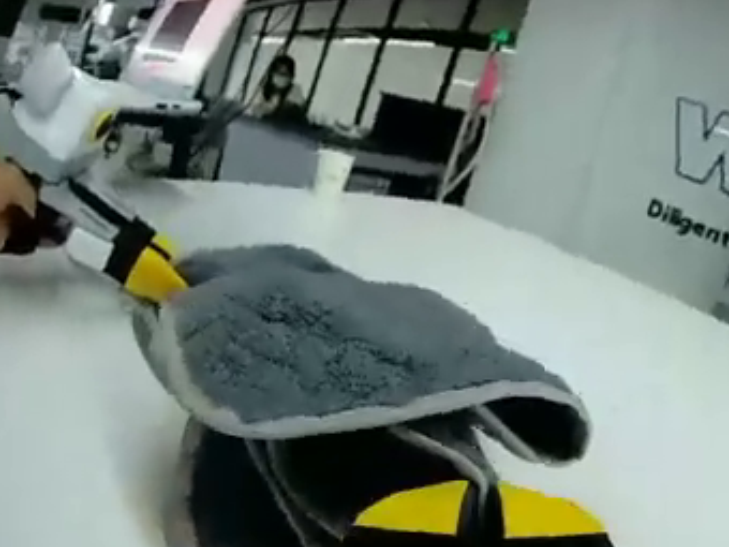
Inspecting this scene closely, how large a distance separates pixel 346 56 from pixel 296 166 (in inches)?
116.68

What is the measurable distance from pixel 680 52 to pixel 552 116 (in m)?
0.921

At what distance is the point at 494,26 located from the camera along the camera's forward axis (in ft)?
11.134

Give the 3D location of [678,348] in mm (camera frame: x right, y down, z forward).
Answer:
(420, 105, 504)

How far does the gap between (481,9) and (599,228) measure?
2389 mm

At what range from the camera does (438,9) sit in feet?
12.489

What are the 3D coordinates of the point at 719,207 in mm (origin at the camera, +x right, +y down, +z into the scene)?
(1890, -379, 1894)

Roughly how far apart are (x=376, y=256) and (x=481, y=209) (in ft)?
7.967

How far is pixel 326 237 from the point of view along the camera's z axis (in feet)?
1.992

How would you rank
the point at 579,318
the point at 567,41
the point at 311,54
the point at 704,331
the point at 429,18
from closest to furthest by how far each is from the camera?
the point at 579,318 → the point at 704,331 → the point at 567,41 → the point at 429,18 → the point at 311,54

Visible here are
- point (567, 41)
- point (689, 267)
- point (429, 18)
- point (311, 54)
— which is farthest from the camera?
point (311, 54)

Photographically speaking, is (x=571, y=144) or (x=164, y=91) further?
(x=571, y=144)

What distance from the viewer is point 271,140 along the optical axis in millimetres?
2566

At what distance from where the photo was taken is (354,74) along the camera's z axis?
464.1 centimetres

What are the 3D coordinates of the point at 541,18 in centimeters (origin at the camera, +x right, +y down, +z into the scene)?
(105.1, -166.7, 243.6)

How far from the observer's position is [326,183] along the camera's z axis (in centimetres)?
83.7

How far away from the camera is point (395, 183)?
276.5 centimetres

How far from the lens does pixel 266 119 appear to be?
2.855 meters

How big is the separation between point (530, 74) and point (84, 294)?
2.848 meters

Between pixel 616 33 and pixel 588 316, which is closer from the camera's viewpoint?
pixel 588 316

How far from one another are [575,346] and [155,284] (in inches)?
15.79

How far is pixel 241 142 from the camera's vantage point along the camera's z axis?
2815mm

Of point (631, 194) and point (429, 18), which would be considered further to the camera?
point (429, 18)
